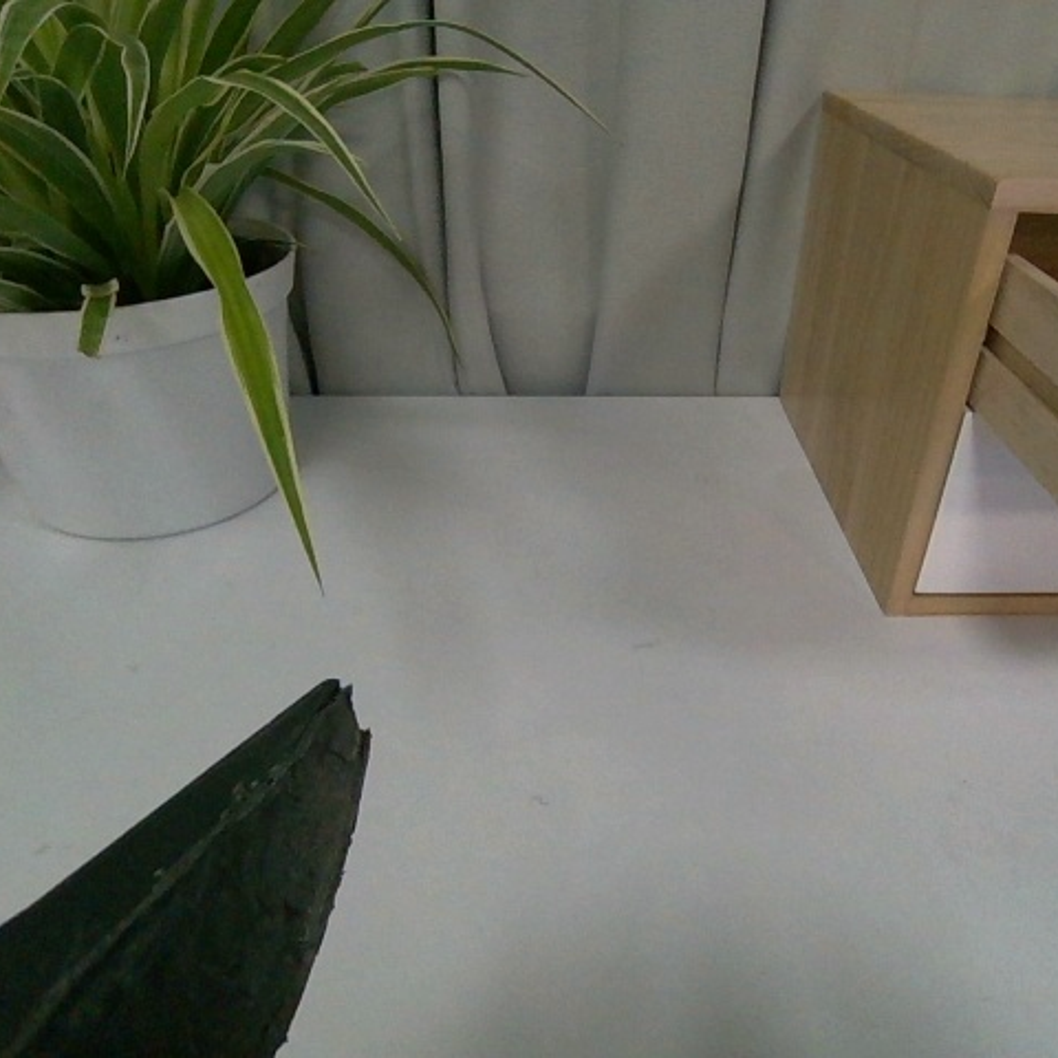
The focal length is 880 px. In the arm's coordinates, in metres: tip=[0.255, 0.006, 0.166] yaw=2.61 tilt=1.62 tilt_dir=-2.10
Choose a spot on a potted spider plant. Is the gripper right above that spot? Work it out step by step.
Potted spider plant: at (111, 397)
Going straight down, the gripper lands: below the image
Gap right in the image ≈ -0.249 m
Gap up in the image ≈ 0.314 m
Image right, in the arm's axes = (cos(yaw), sin(yaw)) = (cos(2.61), sin(2.61)) = (-0.862, 0.507)
Image up, in the arm's axes = (-sin(yaw), cos(yaw)) = (-0.507, -0.862)
Move = gap right × image right + gap up × image up = -0.249 × (-0.862, 0.507) + 0.314 × (-0.507, -0.862) = (0.055, -0.397) m
Goal = tip + move = (0.255, 0.006) + (0.055, -0.397) = (0.310, -0.391) m
Distance to move = √(0.055² + (-0.397)²) = 0.401 m
Lined up (within 0.02 m)? 0.401 ≥ 0.02, so no
